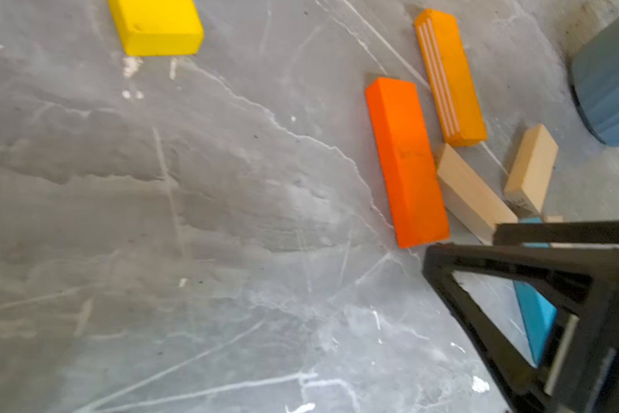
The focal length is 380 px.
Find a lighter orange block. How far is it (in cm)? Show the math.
Location: (438, 28)
Edge pixels: (431, 9), (468, 145)
Apparent size = sqrt((468 - 431)**2 + (145 - 9)**2) = 141 px
Actual size ~ 9.0 cm
Distance = focal length * actual size / apparent size = 380 * 9.0 / 141 = 24.3 cm
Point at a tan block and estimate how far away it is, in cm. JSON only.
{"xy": [532, 167], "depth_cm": 27.8}
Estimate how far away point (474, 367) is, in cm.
22.1
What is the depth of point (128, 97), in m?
0.148
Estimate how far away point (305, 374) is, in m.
0.162
